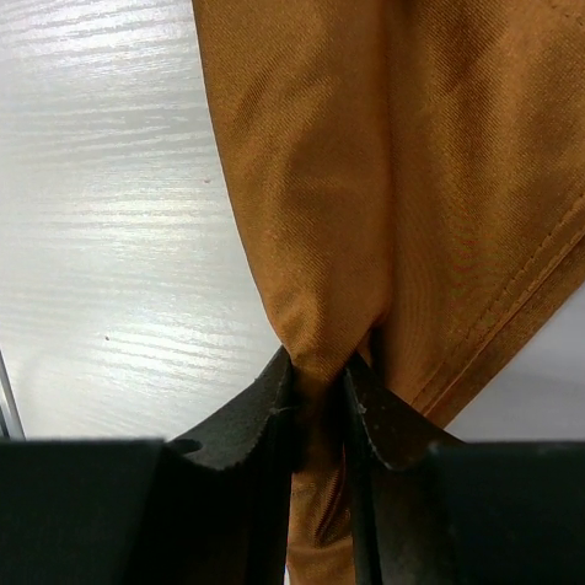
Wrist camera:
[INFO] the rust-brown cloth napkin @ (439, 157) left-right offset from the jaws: right: 3.1 centimetres
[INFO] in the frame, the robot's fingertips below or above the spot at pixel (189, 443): above
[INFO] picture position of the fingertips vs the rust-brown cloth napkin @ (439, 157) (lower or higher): lower
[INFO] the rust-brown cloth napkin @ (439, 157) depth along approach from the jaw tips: 2.4 centimetres
